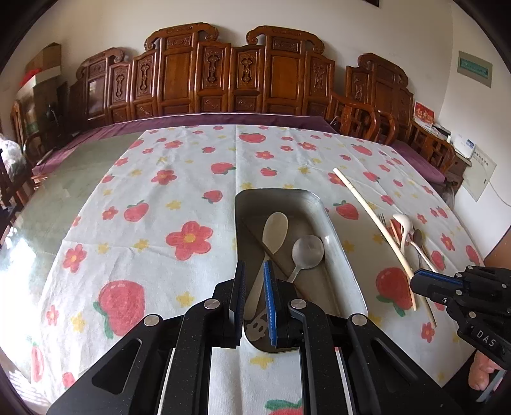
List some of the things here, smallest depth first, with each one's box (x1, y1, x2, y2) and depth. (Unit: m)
metal tray: [235, 189, 367, 353]; 0.226 m
metal spoon: [287, 235, 324, 283]; 0.245 m
white plastic spoon: [243, 212, 288, 320]; 0.267 m
floral tablecloth: [32, 125, 481, 414]; 0.269 m
metal spoon: [410, 229, 439, 273]; 0.283 m
metal spoon: [412, 227, 423, 269]; 0.288 m
white plastic spoon: [393, 214, 412, 254]; 0.291 m

